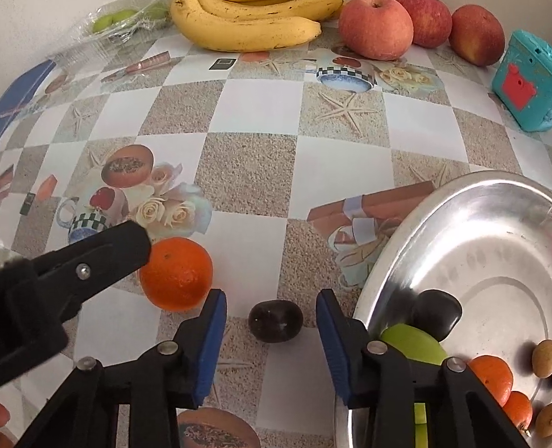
Need to know if pixel (84, 59) is further from the camera than the steel bowl at pixel (493, 197).
=> yes
For this photo, is pixel (218, 179) or the dark plum at pixel (275, 320) closer to the camera?
=> the dark plum at pixel (275, 320)
which is nearer, pixel (377, 310) or pixel (375, 176)
=> pixel (377, 310)
Do you think pixel (225, 353) or pixel (215, 207) is closer to the camera?
=> pixel (225, 353)
